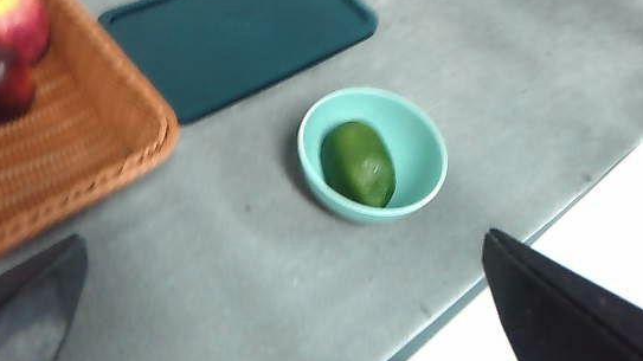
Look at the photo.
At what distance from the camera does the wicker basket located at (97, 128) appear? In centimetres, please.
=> In camera coordinates, the wicker basket located at (97, 128) has a depth of 46.3cm.
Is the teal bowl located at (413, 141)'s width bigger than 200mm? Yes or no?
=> no
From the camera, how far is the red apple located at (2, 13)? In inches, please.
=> The red apple located at (2, 13) appears at a camera distance of 17.4in.
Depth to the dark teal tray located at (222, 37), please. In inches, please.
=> The camera sees the dark teal tray located at (222, 37) at a depth of 21.9in.
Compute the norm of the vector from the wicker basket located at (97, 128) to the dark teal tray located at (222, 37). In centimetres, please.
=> The 3D distance between the wicker basket located at (97, 128) and the dark teal tray located at (222, 37) comes to 16.2cm.
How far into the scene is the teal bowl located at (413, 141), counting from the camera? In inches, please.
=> The teal bowl located at (413, 141) has a depth from the camera of 18.5in.
